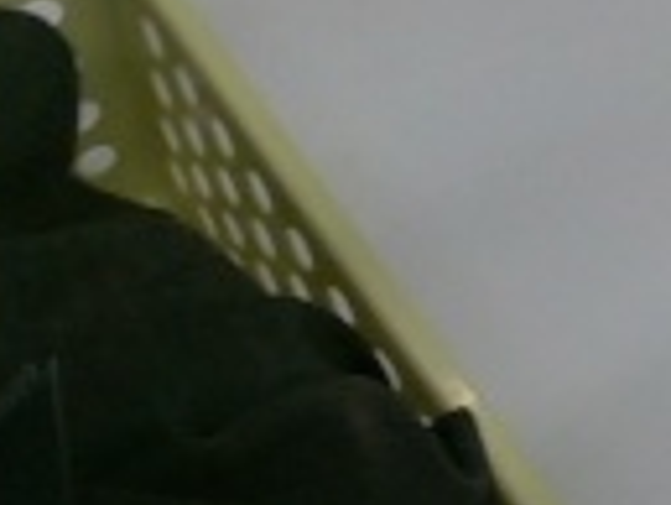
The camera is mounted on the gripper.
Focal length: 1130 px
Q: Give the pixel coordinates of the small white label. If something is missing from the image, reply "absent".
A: absent
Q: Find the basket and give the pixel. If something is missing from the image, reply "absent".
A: column 283, row 231
